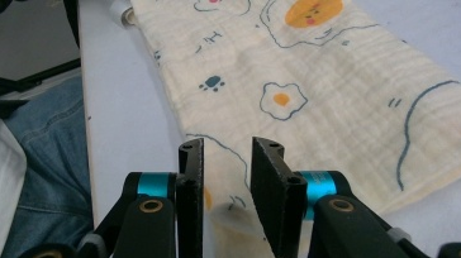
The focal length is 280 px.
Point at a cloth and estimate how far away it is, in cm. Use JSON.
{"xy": [286, 71], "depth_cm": 17.9}
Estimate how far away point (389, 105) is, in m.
0.133
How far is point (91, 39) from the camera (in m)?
0.271
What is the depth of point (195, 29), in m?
0.222
